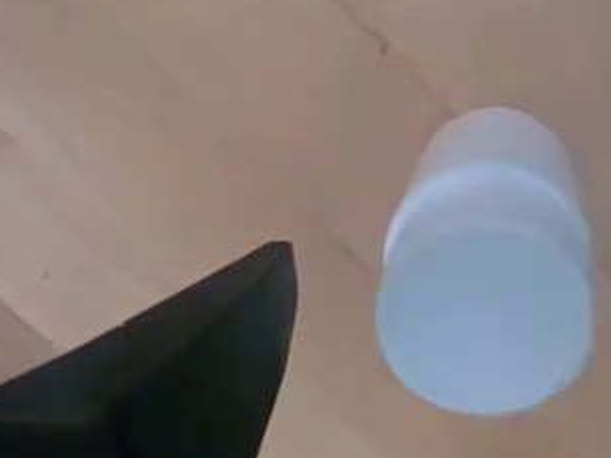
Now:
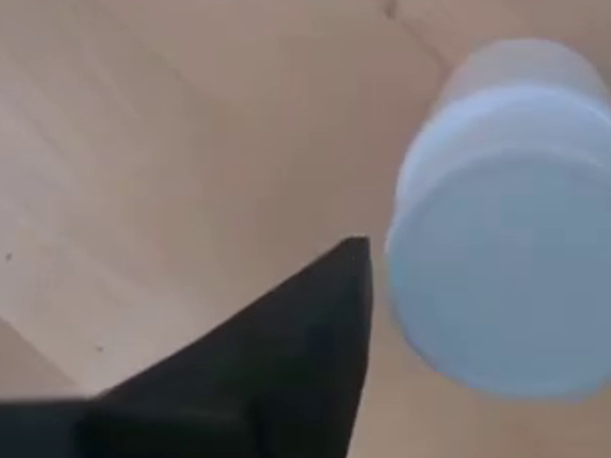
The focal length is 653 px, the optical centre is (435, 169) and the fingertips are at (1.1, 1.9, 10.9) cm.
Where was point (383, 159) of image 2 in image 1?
[380, 183]
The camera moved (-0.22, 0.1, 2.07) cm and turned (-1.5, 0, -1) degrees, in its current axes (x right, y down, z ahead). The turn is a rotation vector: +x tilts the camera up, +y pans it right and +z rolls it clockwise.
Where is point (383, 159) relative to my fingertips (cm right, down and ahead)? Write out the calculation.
Match in image 1: (380, 183)
Lens distortion: small
Corrected for the turn = (380, 183) rotated by (1.5, 0, 1) degrees = (380, 165)
Shift in y = 165 - 159 = 6 px, too small to triangulate
Depth by eye: about 15.9 cm
Right of the camera = (x - centre x) * depth / focal length = (383 - 435) * 15.9 / 653 = -1.3 cm
Down from the camera = (y - centre y) * depth / focal length = (159 - 169) * 15.9 / 653 = -0.2 cm
Offset = (right, down, depth) - fingertips = (-1.3, -0.2, 15.9) - (1.1, 1.9, 10.9) = (-2.4, -2.1, 5.0) cm
Would closing now pinch that exact spot? no
